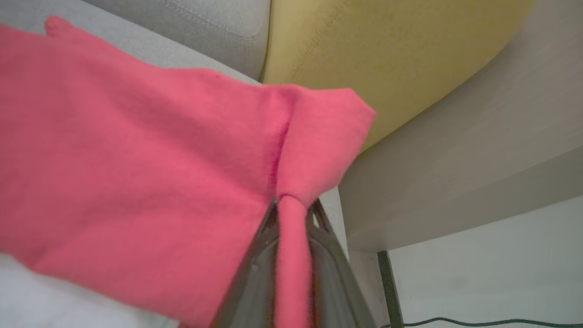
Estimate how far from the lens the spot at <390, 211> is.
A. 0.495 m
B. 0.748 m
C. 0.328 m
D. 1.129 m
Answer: A.
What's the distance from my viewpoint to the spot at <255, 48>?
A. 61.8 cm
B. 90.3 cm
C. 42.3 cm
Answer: C.
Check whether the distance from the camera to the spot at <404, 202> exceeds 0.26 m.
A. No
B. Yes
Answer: B.
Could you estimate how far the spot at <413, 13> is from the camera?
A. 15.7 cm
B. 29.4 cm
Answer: B.
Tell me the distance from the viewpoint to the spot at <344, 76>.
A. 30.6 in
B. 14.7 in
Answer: B.
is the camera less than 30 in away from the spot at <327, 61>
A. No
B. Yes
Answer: B.
